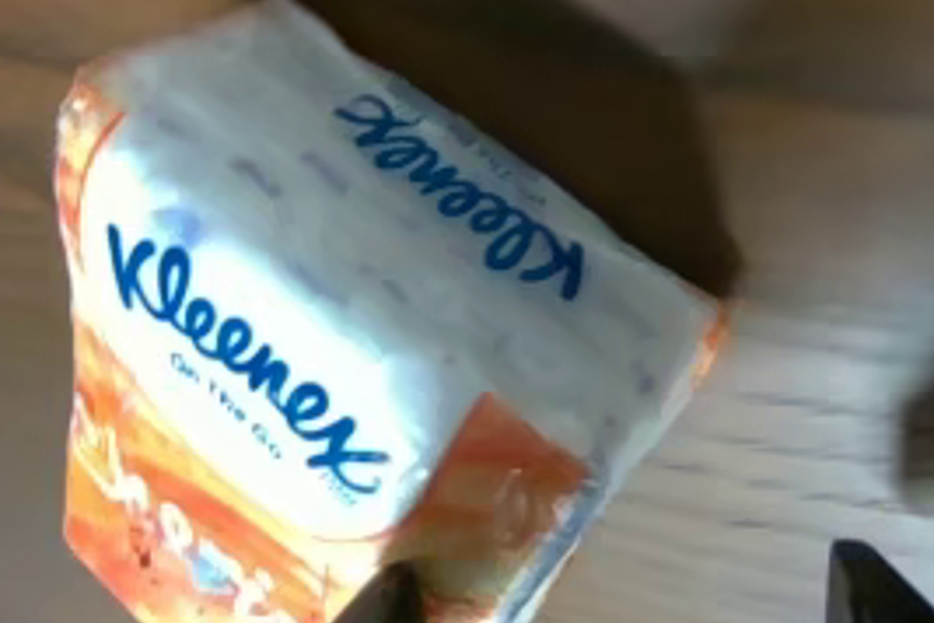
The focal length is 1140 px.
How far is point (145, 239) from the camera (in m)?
0.09
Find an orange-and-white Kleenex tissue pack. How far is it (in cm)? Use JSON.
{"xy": [390, 358], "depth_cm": 8.6}
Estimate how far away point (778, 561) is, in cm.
11.4
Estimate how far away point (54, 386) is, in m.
0.17
